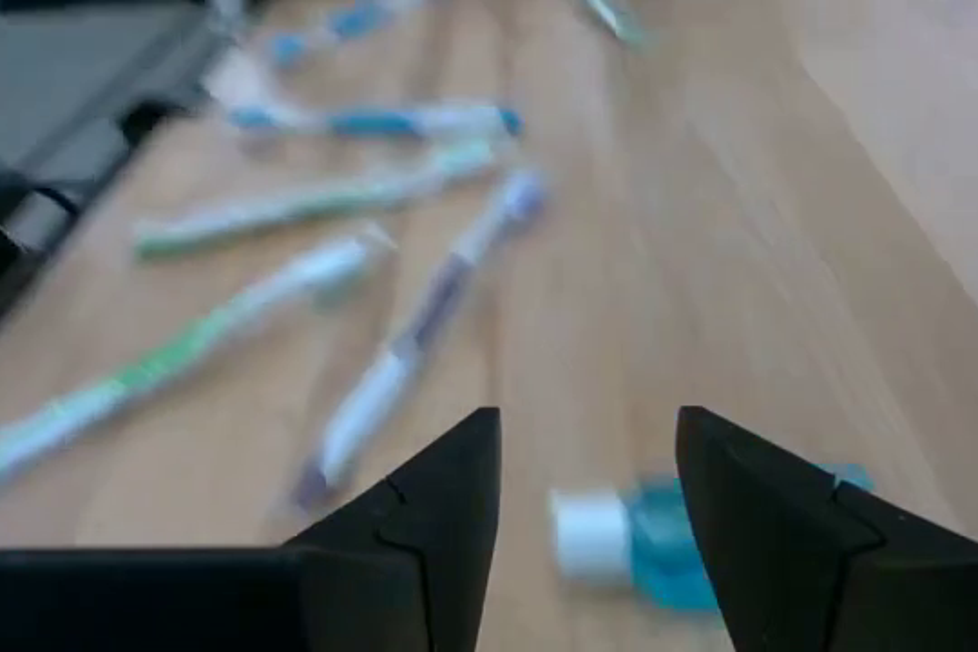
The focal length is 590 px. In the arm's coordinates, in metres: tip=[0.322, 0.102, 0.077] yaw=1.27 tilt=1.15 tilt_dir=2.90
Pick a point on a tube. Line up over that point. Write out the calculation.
Tube: pixel (647, 533)
Where the gripper would land: (602, 573)
Offset right in the picture ≈ 0.013 m
Offset up in the picture ≈ 0.008 m
Picture right, in the arm's axes = (cos(yaw), sin(yaw)) = (cos(1.27), sin(1.27)) = (0.296, 0.955)
Picture up, in the arm's axes = (-sin(yaw), cos(yaw)) = (-0.955, 0.296)
Move = offset right × picture right + offset up × picture up = 0.013 × (0.296, 0.955) + 0.008 × (-0.955, 0.296) = (-0.004, 0.015) m
Target = tip + move = (0.322, 0.102) + (-0.004, 0.015) = (0.318, 0.117) m
Distance to move = √((-0.004)² + 0.015²) = 0.016 m
Lined up to begin with (within 0.02 m)? 0.016 < 0.02, so yes
